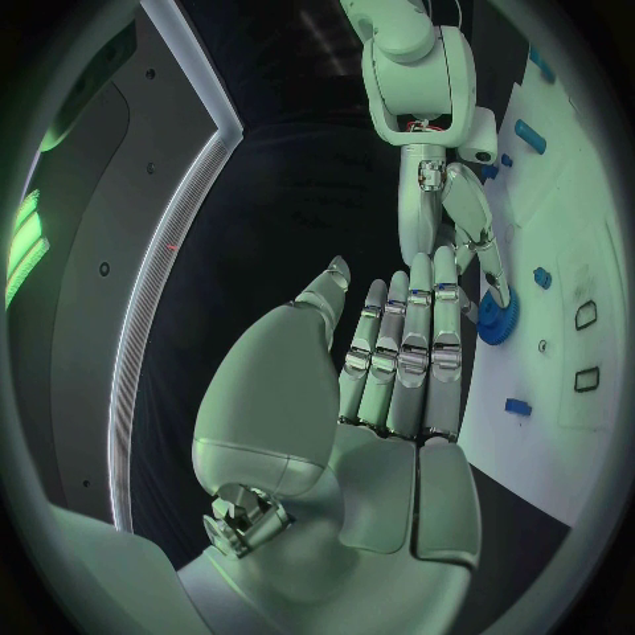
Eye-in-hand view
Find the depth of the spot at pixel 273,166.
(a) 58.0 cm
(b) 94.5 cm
b
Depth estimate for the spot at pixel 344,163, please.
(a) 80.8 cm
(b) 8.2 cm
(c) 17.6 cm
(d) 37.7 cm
a
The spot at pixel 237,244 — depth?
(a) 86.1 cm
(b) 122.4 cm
a
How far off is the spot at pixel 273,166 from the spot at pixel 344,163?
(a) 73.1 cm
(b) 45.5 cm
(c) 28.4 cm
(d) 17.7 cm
b
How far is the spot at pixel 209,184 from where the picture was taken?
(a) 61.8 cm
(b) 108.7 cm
b
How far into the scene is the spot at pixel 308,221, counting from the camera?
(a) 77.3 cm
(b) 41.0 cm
a
